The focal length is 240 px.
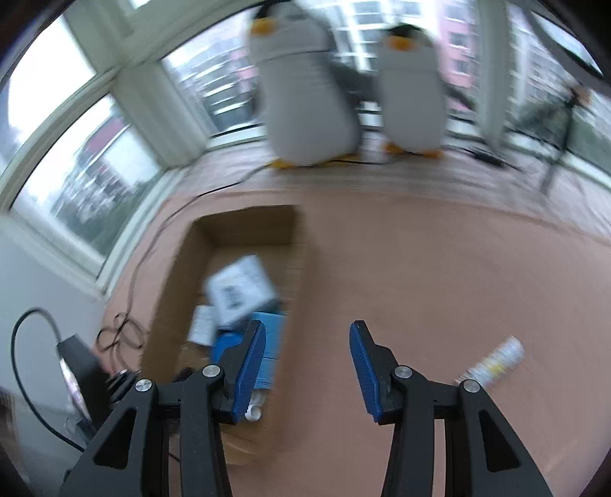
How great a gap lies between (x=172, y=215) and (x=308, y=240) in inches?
14.36

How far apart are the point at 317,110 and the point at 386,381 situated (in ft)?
1.11

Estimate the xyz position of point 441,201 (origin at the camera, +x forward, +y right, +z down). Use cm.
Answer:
(27.2, 18.0, -8.6)

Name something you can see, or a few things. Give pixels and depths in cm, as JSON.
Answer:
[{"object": "small stick", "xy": [492, 359], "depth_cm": 16.6}]

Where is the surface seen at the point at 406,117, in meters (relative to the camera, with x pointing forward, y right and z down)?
(0.269, 0.143, -0.213)

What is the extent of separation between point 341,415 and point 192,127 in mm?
665

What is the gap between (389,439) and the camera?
0.17 m

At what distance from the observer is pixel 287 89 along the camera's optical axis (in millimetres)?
264

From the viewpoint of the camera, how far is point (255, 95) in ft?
1.02

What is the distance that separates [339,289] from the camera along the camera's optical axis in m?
0.26

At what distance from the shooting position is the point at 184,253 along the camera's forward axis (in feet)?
0.92

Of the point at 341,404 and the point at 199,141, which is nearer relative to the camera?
the point at 341,404

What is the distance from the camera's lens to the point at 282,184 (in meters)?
0.38

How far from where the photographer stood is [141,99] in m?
0.36

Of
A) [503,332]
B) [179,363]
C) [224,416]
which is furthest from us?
[179,363]

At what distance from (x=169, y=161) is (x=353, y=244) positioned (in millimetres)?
561

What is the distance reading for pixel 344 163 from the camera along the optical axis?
0.36m

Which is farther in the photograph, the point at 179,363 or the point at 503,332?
the point at 179,363
